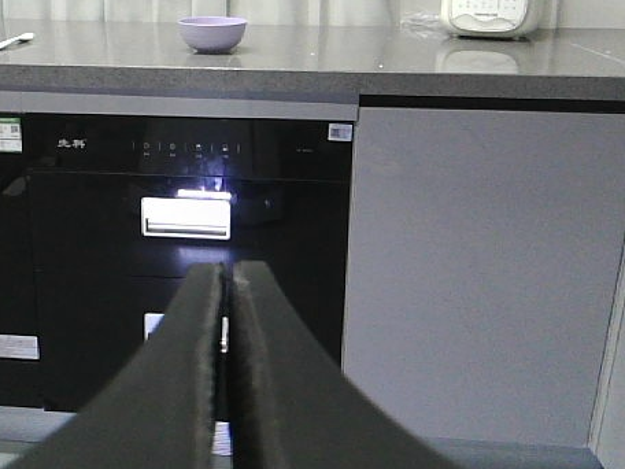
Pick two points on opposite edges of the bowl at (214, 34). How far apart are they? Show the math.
True size ≈ 11.1 cm
Edges: (181, 34), (241, 34)
Size in pixels = 241 - 181 = 60 px
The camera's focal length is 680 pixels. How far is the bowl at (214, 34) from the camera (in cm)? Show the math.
Depth = focal length · true size / size in pixels = 680 · 11.1 / 60 = 125.8 cm
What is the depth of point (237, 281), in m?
0.108
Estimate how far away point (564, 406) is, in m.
1.282
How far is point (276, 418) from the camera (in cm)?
7.2
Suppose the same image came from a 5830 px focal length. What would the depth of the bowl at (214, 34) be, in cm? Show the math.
Depth = focal length · true size / size in pixels = 5830 · 11.1 / 60 = 1078.5 cm
